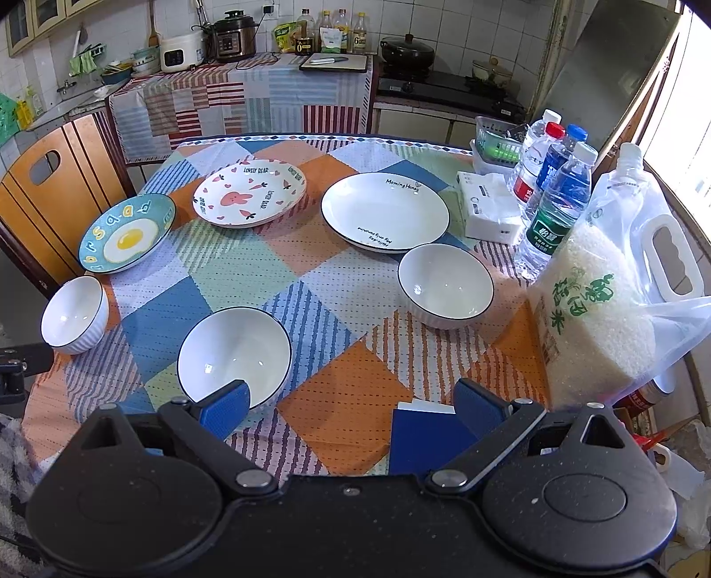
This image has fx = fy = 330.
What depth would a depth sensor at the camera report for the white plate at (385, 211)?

approximately 52.5 cm

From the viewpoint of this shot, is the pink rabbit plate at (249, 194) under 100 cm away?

yep

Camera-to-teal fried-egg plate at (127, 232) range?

approximately 48.6 cm

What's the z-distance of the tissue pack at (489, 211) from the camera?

approximately 47.6 cm

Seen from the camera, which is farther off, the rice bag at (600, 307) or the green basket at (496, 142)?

the green basket

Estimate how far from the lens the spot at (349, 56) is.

approximately 122.0 cm

